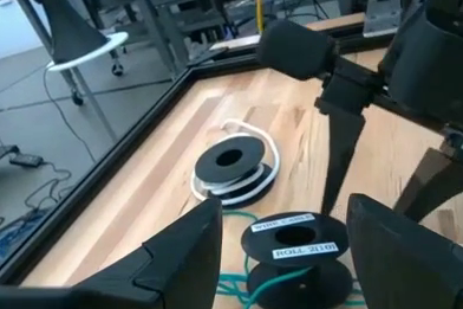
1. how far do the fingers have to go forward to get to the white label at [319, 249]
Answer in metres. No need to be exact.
Roughly 0.09 metres.
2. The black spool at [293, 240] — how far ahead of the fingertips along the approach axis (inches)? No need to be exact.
Approximately 4 inches.
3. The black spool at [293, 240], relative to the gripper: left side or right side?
The black spool at [293, 240]? right.
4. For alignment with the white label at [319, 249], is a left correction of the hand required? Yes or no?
no
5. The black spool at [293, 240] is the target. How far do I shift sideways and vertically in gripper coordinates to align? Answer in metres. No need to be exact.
The sideways and vertical offset from the gripper's axis to the black spool at [293, 240] is 0.01 metres to the right and 0.08 metres down.
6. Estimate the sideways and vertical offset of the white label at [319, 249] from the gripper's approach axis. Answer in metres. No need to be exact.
It's 0.03 metres to the right and 0.07 metres down in the gripper's frame.
